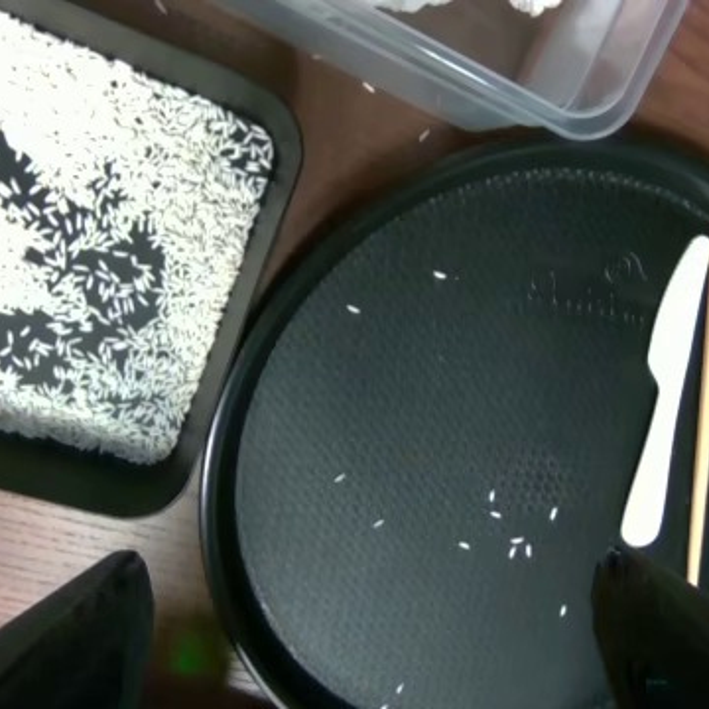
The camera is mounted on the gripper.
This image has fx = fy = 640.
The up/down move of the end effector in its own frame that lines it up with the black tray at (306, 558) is 166 mm down.
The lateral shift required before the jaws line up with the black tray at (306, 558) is 35 mm to the left.
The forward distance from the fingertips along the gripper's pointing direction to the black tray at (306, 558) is 179 mm.
